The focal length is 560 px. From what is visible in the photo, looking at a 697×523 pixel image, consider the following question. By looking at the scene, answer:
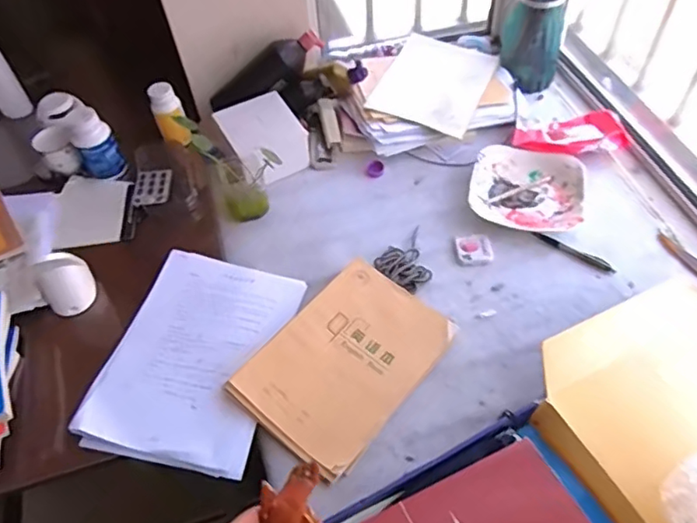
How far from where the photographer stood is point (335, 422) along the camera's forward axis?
680mm

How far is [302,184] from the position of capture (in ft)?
3.057

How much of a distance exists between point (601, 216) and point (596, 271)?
0.095 metres

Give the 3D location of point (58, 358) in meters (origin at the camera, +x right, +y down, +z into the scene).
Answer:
(-0.406, 0.136, 0.794)

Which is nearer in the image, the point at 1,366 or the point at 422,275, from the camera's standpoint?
the point at 1,366

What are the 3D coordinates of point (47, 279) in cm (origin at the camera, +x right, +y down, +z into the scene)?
(-41.7, 2.6, 78.8)

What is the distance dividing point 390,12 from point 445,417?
86.1 cm

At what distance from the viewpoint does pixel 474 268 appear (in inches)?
32.83

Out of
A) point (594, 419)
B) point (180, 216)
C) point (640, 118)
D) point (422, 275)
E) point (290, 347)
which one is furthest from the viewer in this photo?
point (640, 118)

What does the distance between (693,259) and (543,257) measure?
0.209 metres

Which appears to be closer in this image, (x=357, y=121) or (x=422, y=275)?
(x=422, y=275)

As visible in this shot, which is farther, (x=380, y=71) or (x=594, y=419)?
(x=380, y=71)

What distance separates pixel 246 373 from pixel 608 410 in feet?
1.428

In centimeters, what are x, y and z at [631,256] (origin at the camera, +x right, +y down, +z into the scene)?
(42.2, -0.7, 82.5)

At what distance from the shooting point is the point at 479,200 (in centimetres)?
88.9

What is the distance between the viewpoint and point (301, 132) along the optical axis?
961 mm

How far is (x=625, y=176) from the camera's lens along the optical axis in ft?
2.910

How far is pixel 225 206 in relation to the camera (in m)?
0.914

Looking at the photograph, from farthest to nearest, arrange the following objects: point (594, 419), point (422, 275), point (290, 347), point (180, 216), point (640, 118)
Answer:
point (640, 118) → point (180, 216) → point (422, 275) → point (290, 347) → point (594, 419)

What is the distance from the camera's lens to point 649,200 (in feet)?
2.834

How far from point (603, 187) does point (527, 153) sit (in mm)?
132

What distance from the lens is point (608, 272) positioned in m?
0.822

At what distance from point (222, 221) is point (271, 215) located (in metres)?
0.077
